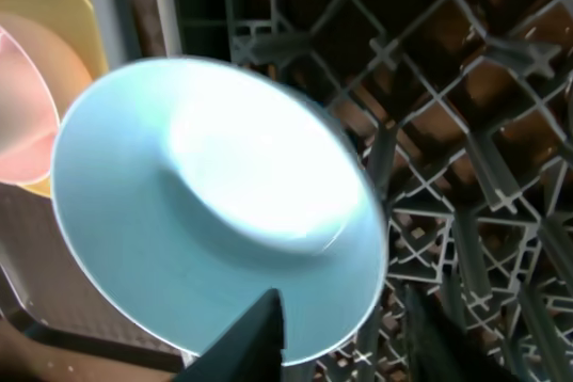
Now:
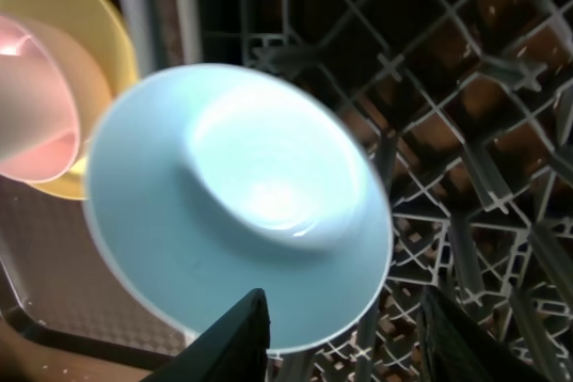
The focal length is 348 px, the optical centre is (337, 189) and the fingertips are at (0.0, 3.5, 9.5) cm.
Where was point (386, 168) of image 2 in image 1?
[384, 162]
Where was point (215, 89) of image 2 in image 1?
[188, 84]
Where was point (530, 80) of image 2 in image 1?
[542, 65]
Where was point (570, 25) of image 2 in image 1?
out of view
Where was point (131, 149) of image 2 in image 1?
[98, 153]
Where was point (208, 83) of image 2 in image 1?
[180, 79]
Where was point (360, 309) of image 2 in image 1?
[358, 319]
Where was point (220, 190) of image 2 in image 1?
[206, 193]
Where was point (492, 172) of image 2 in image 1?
[498, 164]
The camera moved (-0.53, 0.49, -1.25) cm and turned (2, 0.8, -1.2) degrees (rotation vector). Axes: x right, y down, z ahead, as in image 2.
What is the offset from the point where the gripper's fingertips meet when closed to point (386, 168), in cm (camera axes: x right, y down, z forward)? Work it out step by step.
In image 1: (384, 162)
Lens distortion: small
Corrected for the turn = (384, 162) rotated by (-2, -0.8, 1.2) degrees = (379, 175)
Parallax in x = 379 - 386 = -7 px, too small to triangulate
Estimated depth ≈ 21.6 cm
Right of the camera = (x - centre x) * depth / focal length = (386 - 337) * 21.6 / 348 = 3.0 cm
Down from the camera = (y - centre y) * depth / focal length = (168 - 189) * 21.6 / 348 = -1.3 cm
From the fingertips = (right, down, depth) - fingertips = (3.0, -1.3, 21.6) - (0.0, 3.5, 9.5) = (3.0, -4.8, 12.1) cm
Is that point where the fingertips would close? no
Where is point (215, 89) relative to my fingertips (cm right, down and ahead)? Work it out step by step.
In image 1: (188, 84)
Lens distortion: small
Corrected for the turn = (188, 84) rotated by (-2, -0.8, 1.2) degrees = (186, 93)
Parallax in x = 186 - 215 = -29 px
Pixels from centre = 186 - 337 = -151 px
Depth = (focal length * move right - pixels from centre * move ahead) / parallax = (348 * (-0.53) - (-151) * (-1.25)) / (-29) = (-184.44 - 188.75) / (-29) = -373.19 / (-29) = 12.9 cm
Right of the camera = (x - centre x) * depth / focal length = (215 - 337) * 12.9 / 348 = -4.5 cm
Down from the camera = (y - centre y) * depth / focal length = (89 - 189) * 12.9 / 348 = -3.7 cm
From the fingertips = (right, down, depth) - fingertips = (-4.5, -3.7, 12.9) - (0.0, 3.5, 9.5) = (-4.5, -7.2, 3.4) cm
Is that point where the fingertips would close? no
